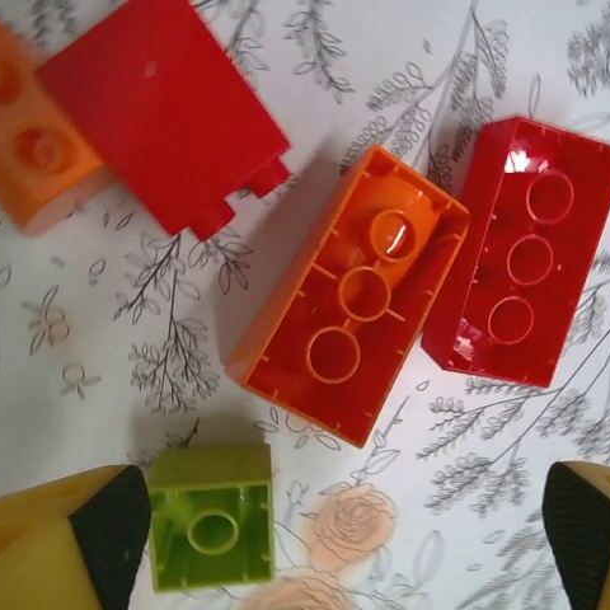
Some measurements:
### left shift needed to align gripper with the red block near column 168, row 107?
yep

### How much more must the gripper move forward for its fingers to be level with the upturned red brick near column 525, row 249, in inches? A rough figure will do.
2 in

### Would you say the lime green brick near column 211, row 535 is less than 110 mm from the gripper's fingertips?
yep

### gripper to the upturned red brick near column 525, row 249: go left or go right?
right

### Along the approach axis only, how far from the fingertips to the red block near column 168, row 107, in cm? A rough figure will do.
3 cm

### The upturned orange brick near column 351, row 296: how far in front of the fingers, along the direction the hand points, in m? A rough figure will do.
0.04 m

